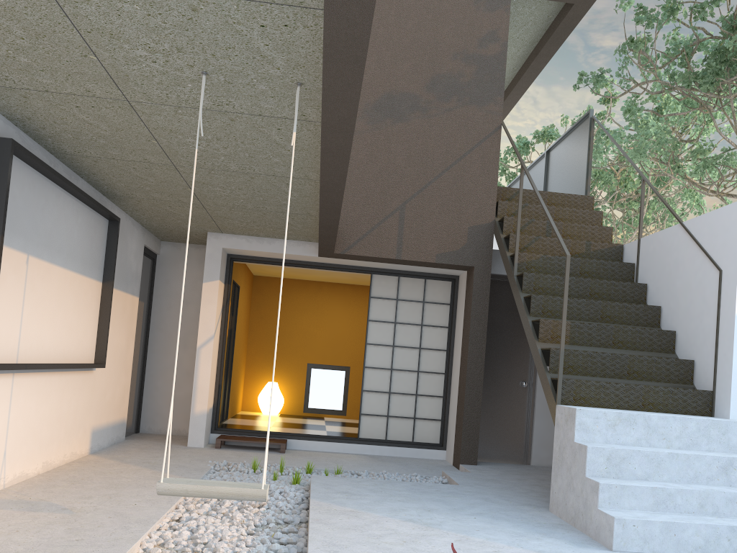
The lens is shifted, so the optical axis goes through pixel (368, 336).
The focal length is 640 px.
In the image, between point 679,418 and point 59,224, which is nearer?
point 679,418

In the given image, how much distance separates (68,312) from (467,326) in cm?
369

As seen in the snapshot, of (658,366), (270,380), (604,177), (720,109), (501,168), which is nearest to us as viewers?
(658,366)

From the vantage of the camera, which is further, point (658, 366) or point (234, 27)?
point (658, 366)

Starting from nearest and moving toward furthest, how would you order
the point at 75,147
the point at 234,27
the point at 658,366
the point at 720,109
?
the point at 234,27 < the point at 75,147 < the point at 658,366 < the point at 720,109

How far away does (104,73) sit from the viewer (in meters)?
2.91

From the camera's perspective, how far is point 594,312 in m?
5.23

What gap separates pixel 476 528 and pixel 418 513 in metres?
0.42

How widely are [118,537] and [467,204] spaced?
459cm

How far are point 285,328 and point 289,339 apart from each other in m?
0.18

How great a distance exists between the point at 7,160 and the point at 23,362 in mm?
1280

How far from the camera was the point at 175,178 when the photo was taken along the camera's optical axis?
4597 millimetres

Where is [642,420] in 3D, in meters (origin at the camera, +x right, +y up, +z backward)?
(1.76, -0.54, -4.09)

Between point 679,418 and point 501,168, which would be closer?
point 679,418

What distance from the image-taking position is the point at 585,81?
754 centimetres

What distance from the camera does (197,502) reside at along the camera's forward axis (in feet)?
13.7

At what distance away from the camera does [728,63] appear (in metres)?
6.45

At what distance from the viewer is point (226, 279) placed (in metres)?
6.85

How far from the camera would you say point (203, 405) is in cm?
642

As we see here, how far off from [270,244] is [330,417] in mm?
3834

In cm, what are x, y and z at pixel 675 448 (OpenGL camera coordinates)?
(198, -72, -411)

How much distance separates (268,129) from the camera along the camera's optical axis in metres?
3.46

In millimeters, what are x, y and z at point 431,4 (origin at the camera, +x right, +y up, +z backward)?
(641, 3379, -6471)
